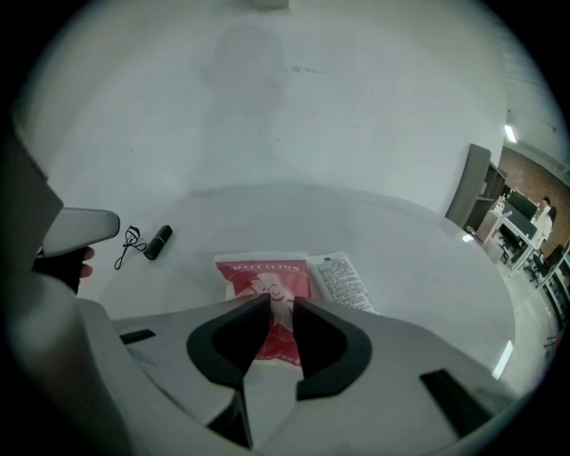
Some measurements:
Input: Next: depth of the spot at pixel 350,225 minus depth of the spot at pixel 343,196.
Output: -8.8 cm
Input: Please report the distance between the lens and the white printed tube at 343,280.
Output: 11.7 cm
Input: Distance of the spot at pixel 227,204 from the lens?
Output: 30.2 cm
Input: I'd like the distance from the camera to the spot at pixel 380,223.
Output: 22.1 cm
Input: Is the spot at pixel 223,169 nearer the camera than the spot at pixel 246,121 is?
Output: nope
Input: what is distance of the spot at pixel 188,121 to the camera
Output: 26.6 cm
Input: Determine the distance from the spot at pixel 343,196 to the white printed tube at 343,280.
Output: 24.6 cm
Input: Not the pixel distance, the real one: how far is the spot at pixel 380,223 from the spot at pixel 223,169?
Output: 42.0 cm
